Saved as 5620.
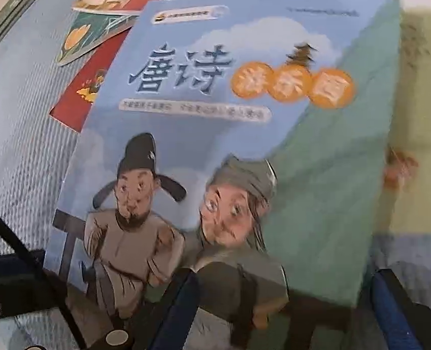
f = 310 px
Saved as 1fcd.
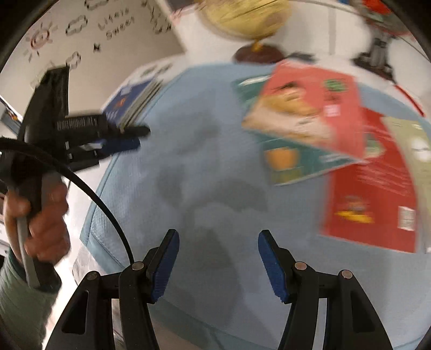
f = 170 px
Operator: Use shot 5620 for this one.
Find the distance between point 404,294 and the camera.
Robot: The range from the camera to point 404,294 is 3.1 inches.
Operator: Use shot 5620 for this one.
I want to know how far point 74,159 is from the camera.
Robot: Point 74,159 lies at roughly 6.9 inches from the camera.
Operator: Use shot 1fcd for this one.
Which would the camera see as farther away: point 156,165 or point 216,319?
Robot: Measured from the camera, the farther of point 156,165 and point 216,319 is point 156,165.
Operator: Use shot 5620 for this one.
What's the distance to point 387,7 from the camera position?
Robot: The camera sees point 387,7 at a depth of 4.8 inches.
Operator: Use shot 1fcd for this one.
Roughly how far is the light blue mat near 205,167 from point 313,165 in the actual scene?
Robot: Measured point to point, the light blue mat near 205,167 and point 313,165 are 5.4 inches apart.
